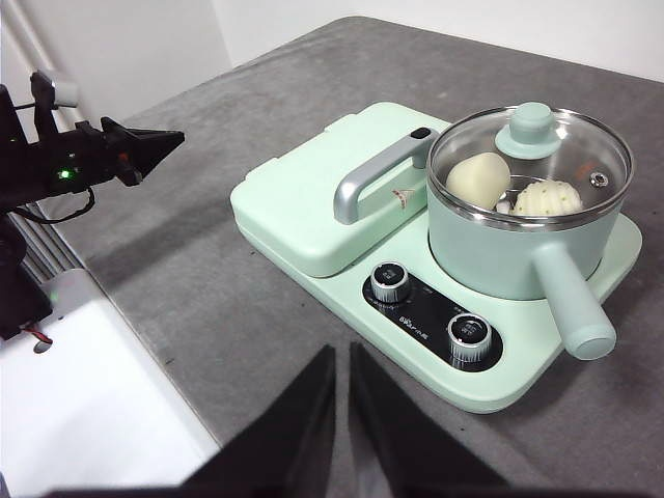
In camera coordinates, the smooth cream bun @ [477, 180] has a depth of 415 mm.
The depth of the pleated bun @ [546, 197] is 381 mm.
Measured point to point, the steamer @ [509, 244] and the smooth cream bun @ [477, 180] are 85 mm apart.
Along the camera's viewing axis, point [438, 55] is 881 mm out.
Point [166, 382] and the pleated bun @ [546, 197] are 382 mm apart.
As for point [478, 36] and the steamer @ [509, 244], the farther away is point [478, 36].
